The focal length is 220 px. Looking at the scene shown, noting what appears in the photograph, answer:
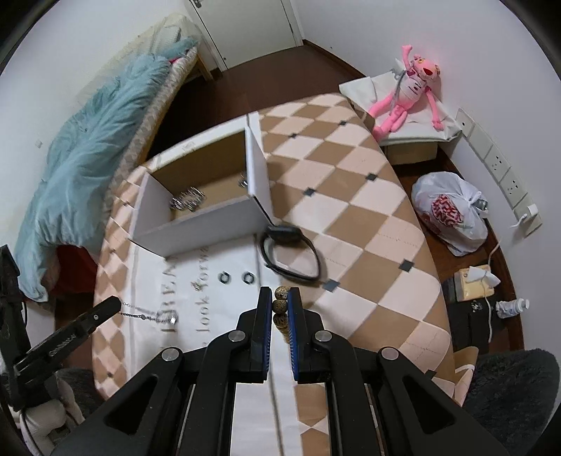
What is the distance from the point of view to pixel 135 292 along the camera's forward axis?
0.287 metres

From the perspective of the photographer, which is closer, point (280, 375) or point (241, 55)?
point (280, 375)

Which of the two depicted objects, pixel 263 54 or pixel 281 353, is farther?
pixel 263 54

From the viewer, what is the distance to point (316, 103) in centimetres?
34.9

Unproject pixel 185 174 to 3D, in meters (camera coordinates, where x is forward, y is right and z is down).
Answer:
(0.307, -0.147, -0.101)

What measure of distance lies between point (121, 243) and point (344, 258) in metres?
0.403

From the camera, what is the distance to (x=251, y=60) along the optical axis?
1734mm

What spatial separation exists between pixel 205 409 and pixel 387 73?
1097 millimetres

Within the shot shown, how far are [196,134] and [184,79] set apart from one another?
17.52 inches

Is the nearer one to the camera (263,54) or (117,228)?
(117,228)

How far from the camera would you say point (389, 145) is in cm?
59.4

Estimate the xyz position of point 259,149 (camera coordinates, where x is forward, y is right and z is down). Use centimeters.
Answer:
(27.9, -2.6, -12.2)

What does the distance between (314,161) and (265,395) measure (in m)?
0.301

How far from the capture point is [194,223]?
22.5 centimetres

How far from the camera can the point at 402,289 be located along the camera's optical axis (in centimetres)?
19.1

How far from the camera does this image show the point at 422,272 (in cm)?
19.0

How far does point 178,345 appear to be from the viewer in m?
0.233
